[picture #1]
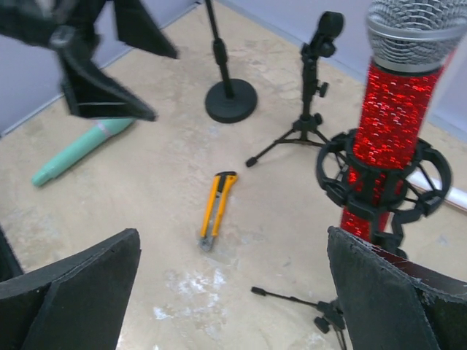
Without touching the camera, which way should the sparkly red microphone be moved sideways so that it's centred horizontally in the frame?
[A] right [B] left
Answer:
B
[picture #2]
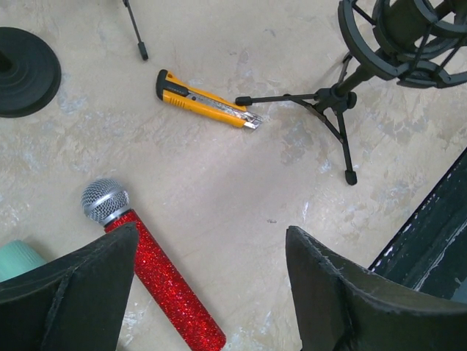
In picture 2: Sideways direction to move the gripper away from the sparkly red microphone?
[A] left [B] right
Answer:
B
